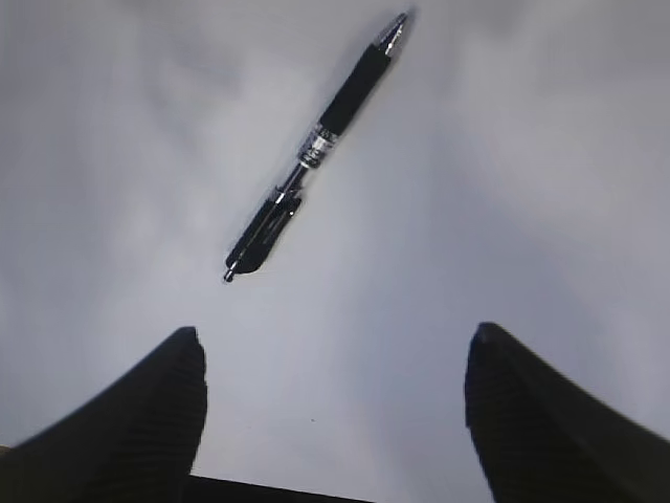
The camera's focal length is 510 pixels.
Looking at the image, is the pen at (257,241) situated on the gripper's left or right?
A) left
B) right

A

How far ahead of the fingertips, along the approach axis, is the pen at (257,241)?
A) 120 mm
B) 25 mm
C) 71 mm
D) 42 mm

A

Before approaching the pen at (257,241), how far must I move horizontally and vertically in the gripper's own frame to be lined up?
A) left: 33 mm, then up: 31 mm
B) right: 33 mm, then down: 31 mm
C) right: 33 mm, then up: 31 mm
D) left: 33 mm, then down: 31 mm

D

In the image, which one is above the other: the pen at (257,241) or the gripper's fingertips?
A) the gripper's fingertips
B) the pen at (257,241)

B

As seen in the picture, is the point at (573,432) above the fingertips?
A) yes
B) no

B

